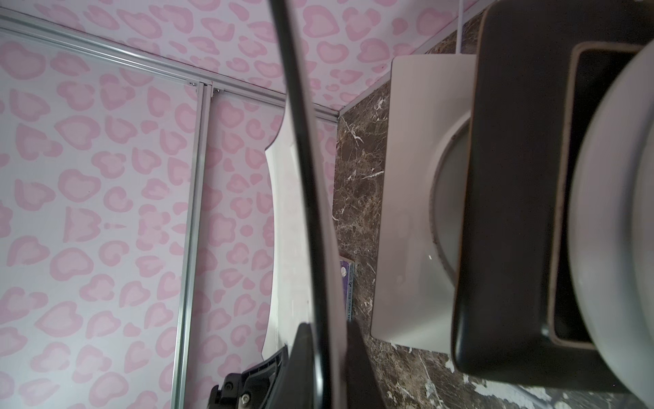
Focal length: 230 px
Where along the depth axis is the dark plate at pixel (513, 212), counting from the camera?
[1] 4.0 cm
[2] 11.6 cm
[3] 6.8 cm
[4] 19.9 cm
[2]

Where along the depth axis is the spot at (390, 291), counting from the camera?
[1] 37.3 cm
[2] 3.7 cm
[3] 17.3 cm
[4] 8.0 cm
[3]

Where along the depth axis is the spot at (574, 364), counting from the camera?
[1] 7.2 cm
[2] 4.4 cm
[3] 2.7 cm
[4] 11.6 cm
[4]

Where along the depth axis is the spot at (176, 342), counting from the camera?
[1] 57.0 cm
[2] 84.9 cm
[1]

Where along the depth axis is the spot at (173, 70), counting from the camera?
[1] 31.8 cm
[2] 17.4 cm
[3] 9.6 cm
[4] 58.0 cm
[4]

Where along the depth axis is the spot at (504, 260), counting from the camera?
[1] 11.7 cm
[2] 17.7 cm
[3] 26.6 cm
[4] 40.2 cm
[1]

